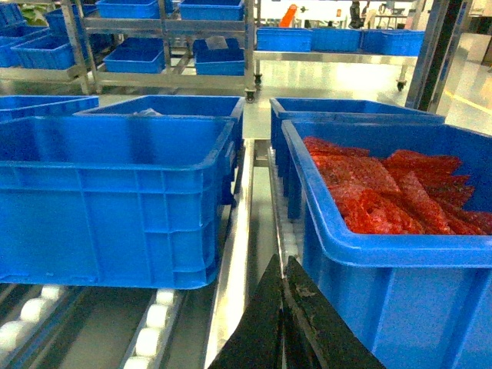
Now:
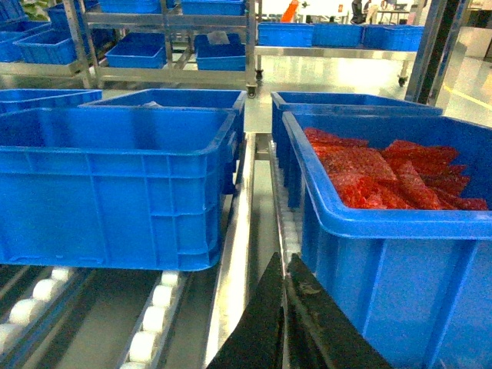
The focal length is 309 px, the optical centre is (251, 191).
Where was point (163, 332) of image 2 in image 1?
[157, 356]
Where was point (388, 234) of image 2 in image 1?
[395, 263]
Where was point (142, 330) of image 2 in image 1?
[135, 354]
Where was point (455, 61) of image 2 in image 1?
[456, 67]
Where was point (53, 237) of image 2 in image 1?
[43, 255]
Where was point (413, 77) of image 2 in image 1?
[414, 83]
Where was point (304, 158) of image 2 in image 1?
[305, 172]
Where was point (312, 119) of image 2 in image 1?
[312, 128]
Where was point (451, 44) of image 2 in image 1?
[452, 50]
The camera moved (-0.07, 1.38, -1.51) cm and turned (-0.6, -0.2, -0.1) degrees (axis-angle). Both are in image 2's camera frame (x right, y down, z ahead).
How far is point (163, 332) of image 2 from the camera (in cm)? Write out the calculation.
In image 1: (157, 356)
Lens distortion: small
With the camera's turn undone = (157, 356) rotated by (0.6, 0.2, 0.1) degrees = (158, 352)
Shift in y = 352 - 332 = 20 px
Pixels from centre = 352 - 191 = 161 px
Depth = (focal length · move down - pixels from centre · move ahead) / shift = (309 · 1.38 - 161 · (-1.51)) / 20 = (426.42 - (-243.11)) / 20 = 669.53 / 20 = 33.5 cm
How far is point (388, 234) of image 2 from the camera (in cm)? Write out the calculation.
In image 1: (395, 263)
Lens distortion: small
With the camera's turn undone = (395, 263) rotated by (0.6, 0.2, 0.1) degrees = (396, 260)
Shift in y = 260 - 234 = 26 px
Pixels from centre = 260 - 191 = 69 px
Depth = (focal length · move down - pixels from centre · move ahead) / shift = (309 · 1.38 - 69 · (-1.51)) / 26 = (426.42 - (-104.19)) / 26 = 530.61 / 26 = 20.4 cm
